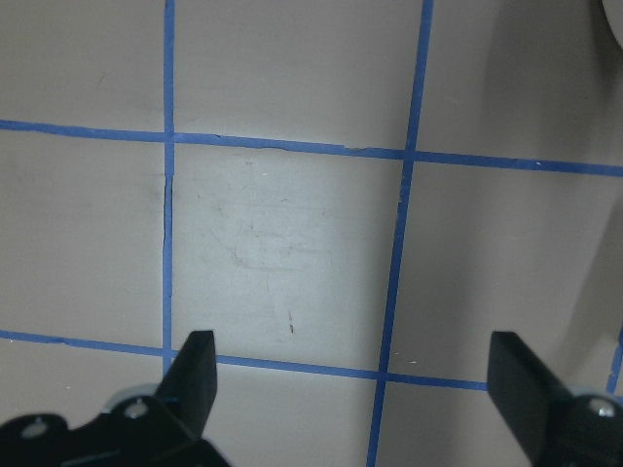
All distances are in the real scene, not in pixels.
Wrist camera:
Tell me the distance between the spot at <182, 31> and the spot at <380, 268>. ~301 millimetres.
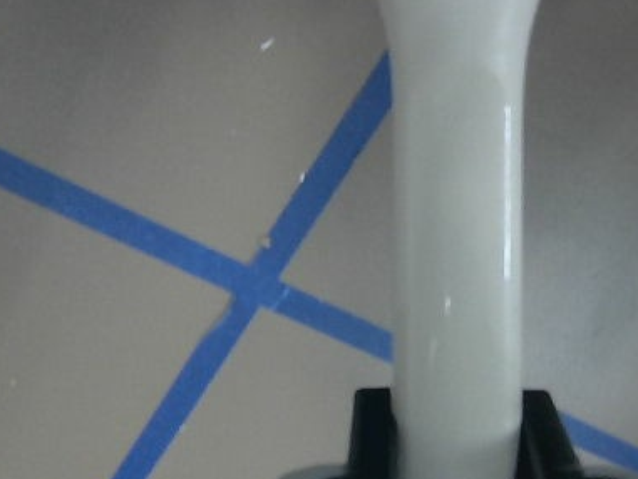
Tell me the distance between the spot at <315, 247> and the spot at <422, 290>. ~107 millimetres.
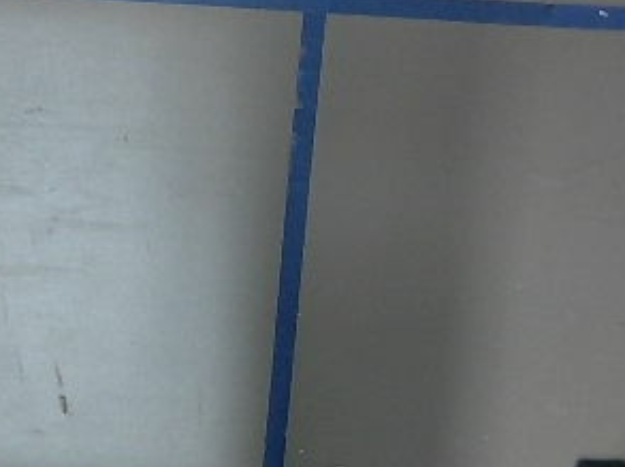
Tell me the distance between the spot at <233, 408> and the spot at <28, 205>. ~135 millimetres.
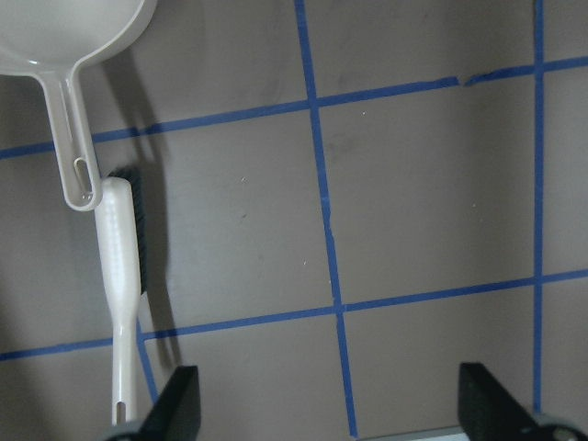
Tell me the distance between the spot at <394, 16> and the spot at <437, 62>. ~64 millimetres.
